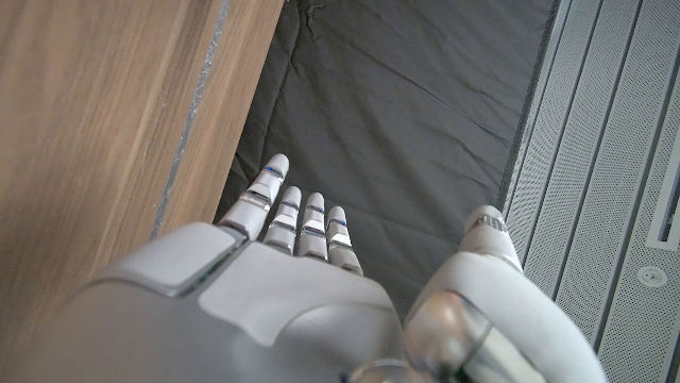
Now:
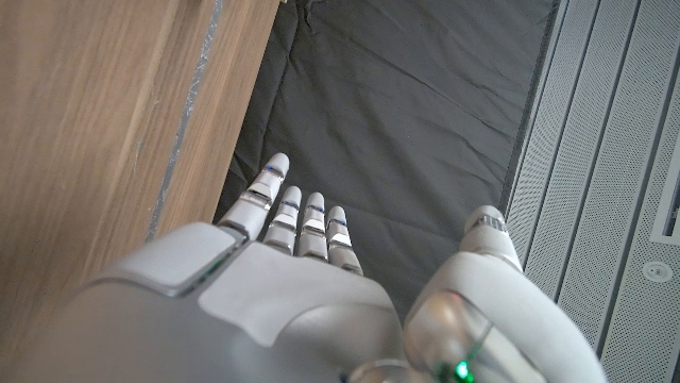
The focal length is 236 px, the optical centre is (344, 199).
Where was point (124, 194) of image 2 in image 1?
[133, 190]
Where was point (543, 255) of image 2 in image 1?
[542, 256]
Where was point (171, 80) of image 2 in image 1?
[178, 84]
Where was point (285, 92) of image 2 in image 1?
[286, 94]
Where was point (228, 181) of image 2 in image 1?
[230, 180]
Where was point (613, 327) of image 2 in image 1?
[608, 331]
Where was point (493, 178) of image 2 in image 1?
[489, 181]
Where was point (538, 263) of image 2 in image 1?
[536, 263]
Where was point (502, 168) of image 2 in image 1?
[498, 172]
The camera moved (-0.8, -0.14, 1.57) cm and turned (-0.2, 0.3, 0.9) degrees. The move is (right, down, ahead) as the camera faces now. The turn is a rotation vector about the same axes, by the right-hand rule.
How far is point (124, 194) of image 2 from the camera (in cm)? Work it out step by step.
Match in image 1: (133, 190)
Lens distortion: small
Without the rotation = (133, 190) rotated by (0.2, -0.3, -0.9) degrees = (131, 192)
Parallax in x = 131 − 124 = 7 px, too small to triangulate
Estimated depth ≈ 22.9 cm
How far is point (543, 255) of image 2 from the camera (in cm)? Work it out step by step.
Match in image 1: (542, 256)
Lens distortion: small
Without the rotation = (542, 256) rotated by (0.2, -0.3, -0.9) degrees = (541, 252)
Parallax in y = 252 − 255 = -3 px, too small to triangulate
Estimated depth ≈ 133.4 cm
